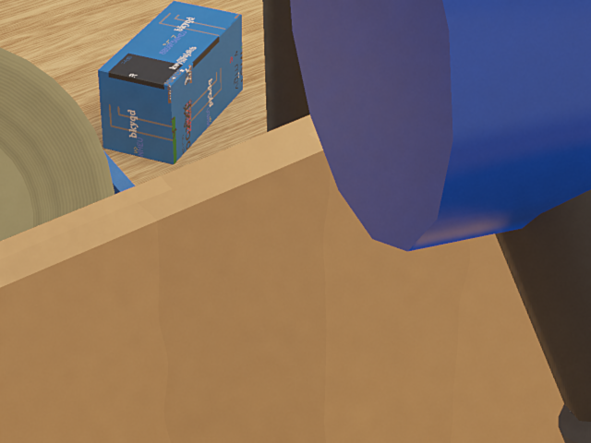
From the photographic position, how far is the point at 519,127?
0.245 m

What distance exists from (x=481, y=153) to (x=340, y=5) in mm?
48

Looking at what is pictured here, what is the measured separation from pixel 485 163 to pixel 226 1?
1.306 m

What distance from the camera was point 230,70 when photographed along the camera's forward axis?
53.40 inches

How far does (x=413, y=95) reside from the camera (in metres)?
0.254

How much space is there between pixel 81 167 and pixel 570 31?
721mm

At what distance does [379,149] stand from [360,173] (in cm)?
1.3

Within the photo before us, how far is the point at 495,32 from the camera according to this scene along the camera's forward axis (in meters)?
0.238

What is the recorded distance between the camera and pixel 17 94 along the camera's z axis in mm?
961

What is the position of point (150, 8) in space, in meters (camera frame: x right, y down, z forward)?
(-0.139, -0.203, 1.521)

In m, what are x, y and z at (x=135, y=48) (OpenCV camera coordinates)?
(-0.130, -0.141, 1.299)

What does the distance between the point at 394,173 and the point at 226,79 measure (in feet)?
3.585

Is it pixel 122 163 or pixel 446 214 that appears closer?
pixel 446 214

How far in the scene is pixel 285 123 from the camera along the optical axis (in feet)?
2.091

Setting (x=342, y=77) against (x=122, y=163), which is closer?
(x=342, y=77)

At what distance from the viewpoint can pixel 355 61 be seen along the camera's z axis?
277 millimetres

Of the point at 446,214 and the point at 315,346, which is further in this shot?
the point at 315,346

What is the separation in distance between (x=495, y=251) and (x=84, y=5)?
0.985 metres

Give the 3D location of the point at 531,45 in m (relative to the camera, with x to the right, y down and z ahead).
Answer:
(0.036, -0.027, 0.241)

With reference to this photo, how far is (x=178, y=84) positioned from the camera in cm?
126.3

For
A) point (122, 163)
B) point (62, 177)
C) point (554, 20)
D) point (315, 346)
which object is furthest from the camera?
point (122, 163)

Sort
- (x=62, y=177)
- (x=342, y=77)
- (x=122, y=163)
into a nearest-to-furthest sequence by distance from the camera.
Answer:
(x=342, y=77)
(x=62, y=177)
(x=122, y=163)

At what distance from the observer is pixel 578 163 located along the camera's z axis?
0.841 ft
